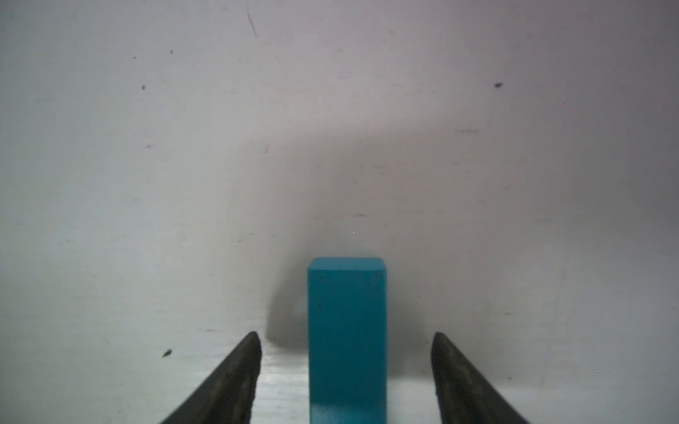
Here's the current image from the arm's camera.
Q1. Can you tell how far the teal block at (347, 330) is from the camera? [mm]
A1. The teal block at (347, 330) sits about 87 mm away.

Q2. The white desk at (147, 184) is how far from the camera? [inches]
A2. It's 4.0 in away.

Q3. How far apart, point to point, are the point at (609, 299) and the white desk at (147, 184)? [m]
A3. Around 0.199 m, point to point.

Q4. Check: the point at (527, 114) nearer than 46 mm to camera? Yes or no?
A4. No

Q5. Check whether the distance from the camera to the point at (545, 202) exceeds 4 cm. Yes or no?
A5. Yes

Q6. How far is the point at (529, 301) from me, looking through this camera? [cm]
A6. Looks like 10.0 cm.

